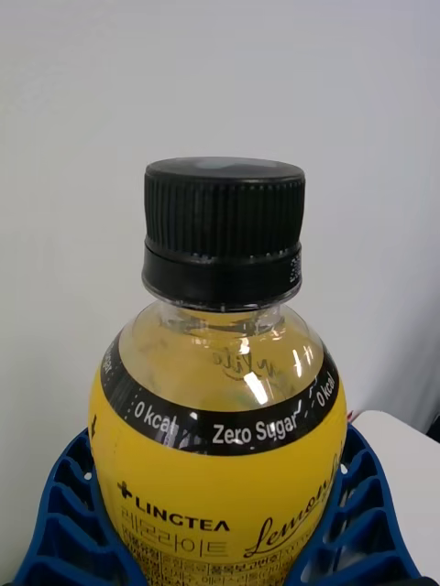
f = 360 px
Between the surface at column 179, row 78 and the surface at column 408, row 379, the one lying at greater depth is the surface at column 408, row 379.
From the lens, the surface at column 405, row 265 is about 50.5 centimeters away.
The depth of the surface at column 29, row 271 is 17.4 centimeters.
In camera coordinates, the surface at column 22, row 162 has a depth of 15.6 centimeters.
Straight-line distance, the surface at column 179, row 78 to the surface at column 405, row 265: 43.1 centimeters.
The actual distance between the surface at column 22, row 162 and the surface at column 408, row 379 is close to 77.7 centimeters.
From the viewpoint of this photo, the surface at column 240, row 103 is 22.1 centimeters away.
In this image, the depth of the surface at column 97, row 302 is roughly 20.4 centimeters.
